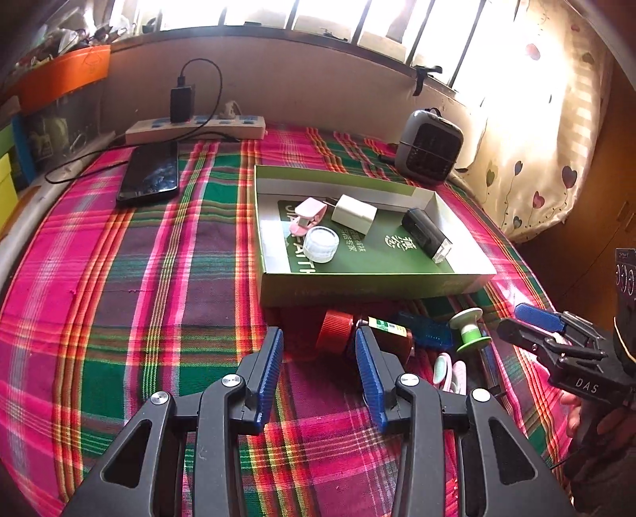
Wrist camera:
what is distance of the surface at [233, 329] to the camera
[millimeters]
148 millimeters, roughly.

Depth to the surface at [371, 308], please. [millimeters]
Roughly 186 millimeters from the viewpoint.

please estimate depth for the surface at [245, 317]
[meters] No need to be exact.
The depth is 0.16 meters.

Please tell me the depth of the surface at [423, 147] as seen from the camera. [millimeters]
Depth: 362 millimeters.

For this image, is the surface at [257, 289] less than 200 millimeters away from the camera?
Yep.

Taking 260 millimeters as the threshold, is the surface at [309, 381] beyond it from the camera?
Nope.

